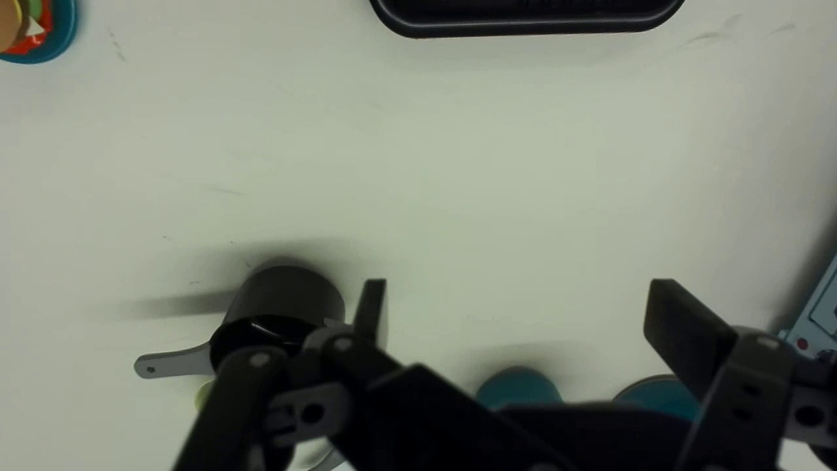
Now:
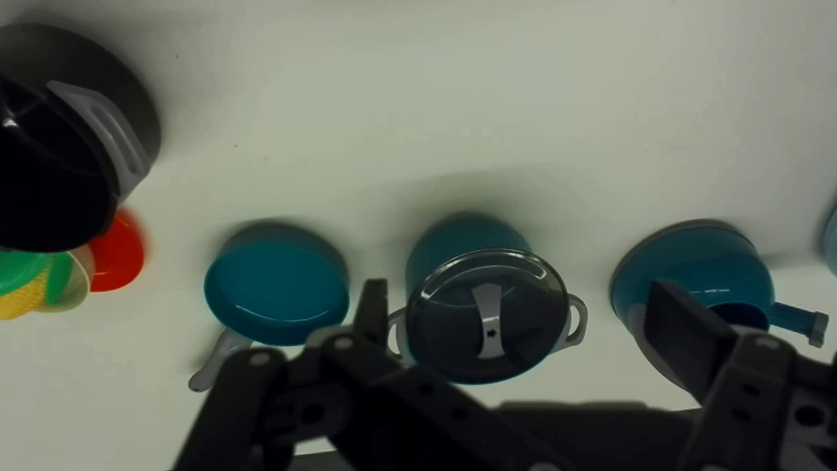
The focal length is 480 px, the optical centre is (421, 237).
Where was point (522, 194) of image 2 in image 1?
[555, 357]
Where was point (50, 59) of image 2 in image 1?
[316, 299]
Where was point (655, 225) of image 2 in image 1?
[638, 377]
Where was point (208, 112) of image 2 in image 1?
hidden
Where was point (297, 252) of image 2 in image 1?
hidden
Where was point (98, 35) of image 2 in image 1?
[319, 267]
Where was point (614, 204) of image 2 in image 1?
[613, 364]
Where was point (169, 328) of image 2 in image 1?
hidden
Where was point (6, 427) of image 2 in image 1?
out of view
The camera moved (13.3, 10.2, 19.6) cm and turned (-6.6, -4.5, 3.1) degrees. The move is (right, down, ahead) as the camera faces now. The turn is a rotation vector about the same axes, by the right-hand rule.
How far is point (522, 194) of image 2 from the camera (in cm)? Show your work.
Match in image 1: (555, 357)
Lens distortion: small
Without the rotation = (555, 357) rotated by (6.6, 4.5, -3.1) degrees = (598, 294)
Shift in y = 294 - 194 = 100 px
Pixels from centre = 294 - 237 = 57 px
Depth = (focal length · move down - pixels from centre · move ahead) / shift = (480 · 10.2 - 57 · 19.6) / 100 = (4896 - 1117.2) / 100 = 3778.8 / 100 = 37.8 cm
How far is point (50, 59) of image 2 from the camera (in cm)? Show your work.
Match in image 1: (316, 299)
Lens distortion: small
Without the rotation = (316, 299) rotated by (6.6, 4.5, -3.1) degrees = (358, 247)
Shift in x = 358 - 50 = 308 px
Pixels from centre = 358 - 421 = -63 px
Depth = (focal length · move right - pixels from centre · move ahead) / shift = (480 · 13.3 - (-63) · 19.6) / 308 = (6384 - (-1234.8)) / 308 = 7618.8 / 308 = 24.7 cm
